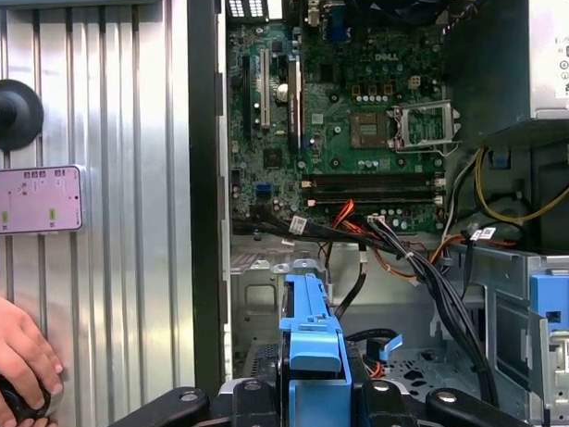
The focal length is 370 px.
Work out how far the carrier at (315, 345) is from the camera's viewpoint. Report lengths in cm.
Maybe 12.3 centimeters.

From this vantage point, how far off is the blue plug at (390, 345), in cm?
Approximately 25.8 centimeters.

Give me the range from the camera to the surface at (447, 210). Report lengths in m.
Around 0.421 meters.

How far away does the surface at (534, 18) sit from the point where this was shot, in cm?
It's 28.2 centimeters away.

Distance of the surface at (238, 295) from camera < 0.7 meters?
yes

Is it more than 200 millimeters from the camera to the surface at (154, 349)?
yes

